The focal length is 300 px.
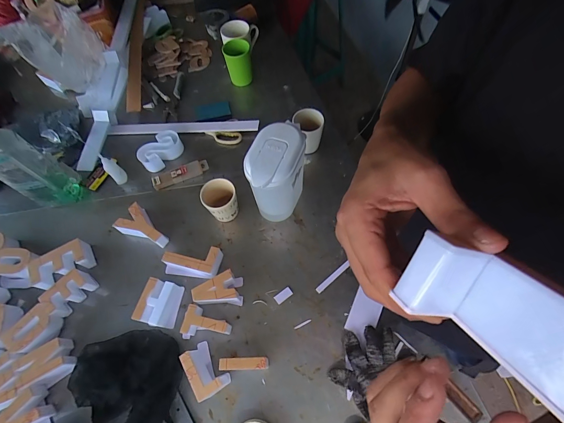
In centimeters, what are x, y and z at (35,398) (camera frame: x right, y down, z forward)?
(-43.4, 32.8, 52.4)

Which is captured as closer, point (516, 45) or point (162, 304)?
point (516, 45)

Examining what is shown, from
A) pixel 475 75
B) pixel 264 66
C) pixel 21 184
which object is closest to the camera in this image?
pixel 475 75

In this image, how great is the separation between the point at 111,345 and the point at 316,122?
631 millimetres

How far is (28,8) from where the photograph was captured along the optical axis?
95.6cm

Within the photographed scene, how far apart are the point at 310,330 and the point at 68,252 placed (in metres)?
0.535

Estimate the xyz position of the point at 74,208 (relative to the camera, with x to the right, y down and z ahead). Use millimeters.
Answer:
(-524, -7, 751)

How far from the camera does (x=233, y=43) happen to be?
32.91 inches

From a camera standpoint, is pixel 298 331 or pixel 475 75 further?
pixel 298 331

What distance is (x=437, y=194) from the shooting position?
182 mm

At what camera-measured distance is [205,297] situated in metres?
0.577

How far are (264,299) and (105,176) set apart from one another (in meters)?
0.521

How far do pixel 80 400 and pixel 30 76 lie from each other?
1.170 metres

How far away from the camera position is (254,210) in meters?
0.698

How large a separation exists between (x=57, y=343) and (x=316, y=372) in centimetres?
48.8

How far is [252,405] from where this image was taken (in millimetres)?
529

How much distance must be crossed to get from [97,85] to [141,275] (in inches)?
25.80

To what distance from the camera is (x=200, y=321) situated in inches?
21.95

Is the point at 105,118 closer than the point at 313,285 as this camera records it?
No

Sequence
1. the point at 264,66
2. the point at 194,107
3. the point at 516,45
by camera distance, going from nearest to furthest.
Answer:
the point at 516,45, the point at 194,107, the point at 264,66

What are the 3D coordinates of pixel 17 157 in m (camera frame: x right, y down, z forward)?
(-0.559, -0.113, 0.630)

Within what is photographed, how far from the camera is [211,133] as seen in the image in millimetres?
812

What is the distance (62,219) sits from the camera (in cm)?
75.2
